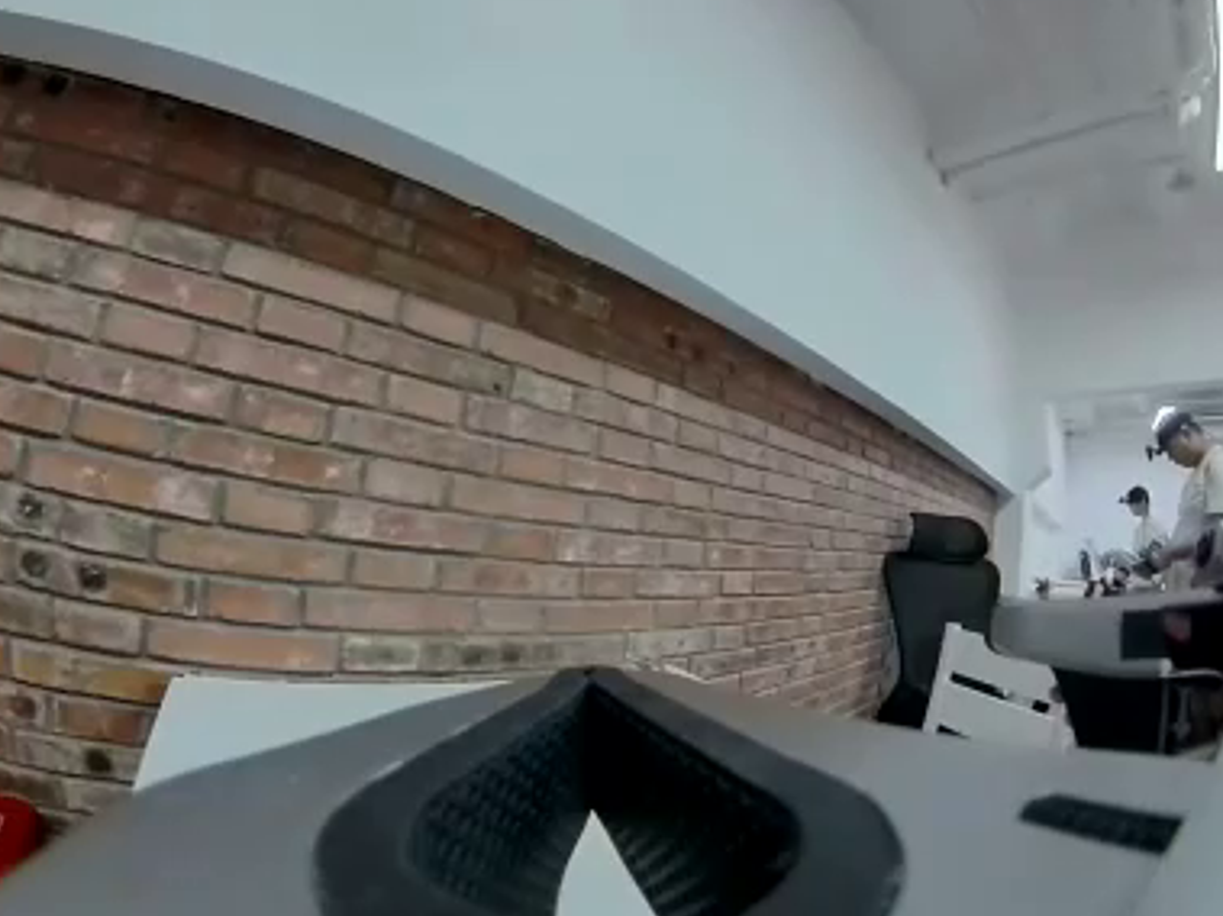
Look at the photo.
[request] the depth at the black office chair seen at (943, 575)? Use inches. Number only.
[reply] 54.0
